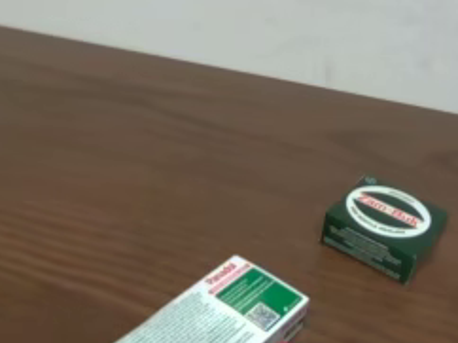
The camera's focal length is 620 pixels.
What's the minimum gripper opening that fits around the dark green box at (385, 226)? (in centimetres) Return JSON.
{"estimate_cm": 6.4}
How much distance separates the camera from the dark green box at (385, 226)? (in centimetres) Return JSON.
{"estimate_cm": 38.5}
